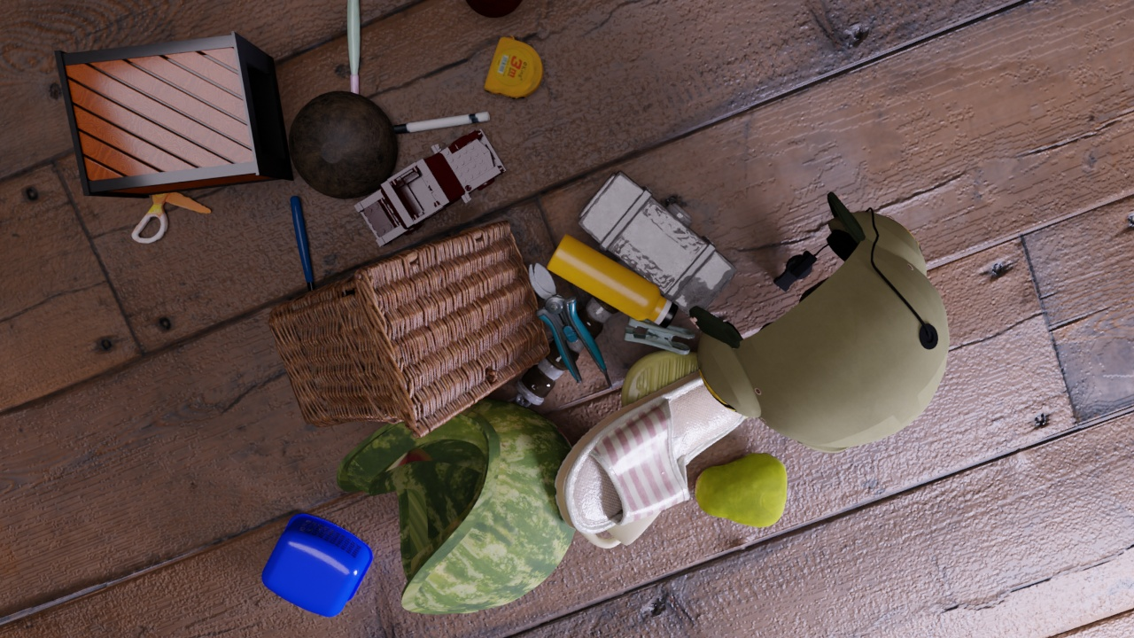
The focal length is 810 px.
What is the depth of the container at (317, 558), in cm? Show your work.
Opposite edges: (275, 544), (358, 588)
Real size across the line of sight ≈ 11.5 cm
Size in the image = sqrt((358 - 275)^2 + (588 - 544)^2) = 94 px
Distance from the camera = focal length * real size / size in the image = 810 * 11.5 / 94 = 99.1 cm
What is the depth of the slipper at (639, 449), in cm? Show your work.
Opposite edges: (566, 522), (723, 404)
Real size across the line of sight ≈ 20.8 cm
Size in the image = sqrt((723 - 566)^2 + (522 - 404)^2) = 196 px
Distance from the camera = focal length * real size / size in the image = 810 * 20.8 / 196 = 86.0 cm
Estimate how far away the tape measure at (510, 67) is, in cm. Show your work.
Opposite edges: (525, 42), (507, 97)
Real size across the line of sight ≈ 6.5 cm
Size in the image = sqrt((525 - 507)^2 + (97 - 42)^2) = 58 px
Distance from the camera = focal length * real size / size in the image = 810 * 6.5 / 58 = 90.8 cm
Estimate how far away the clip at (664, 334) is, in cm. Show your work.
Opposite edges: (625, 330), (690, 347)
Real size across the line of sight ≈ 7.3 cm
Size in the image = sqrt((690 - 625)^2 + (347 - 330)^2) = 67 px
Distance from the camera = focal length * real size / size in the image = 810 * 7.3 / 67 = 88.3 cm
